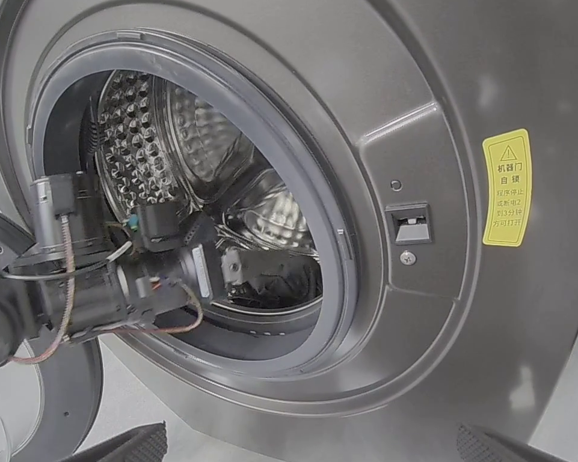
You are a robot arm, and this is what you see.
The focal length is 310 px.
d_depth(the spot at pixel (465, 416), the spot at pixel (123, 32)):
6.6 cm
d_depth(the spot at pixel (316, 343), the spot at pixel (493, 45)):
14.1 cm
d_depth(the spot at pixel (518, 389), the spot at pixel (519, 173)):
6.4 cm
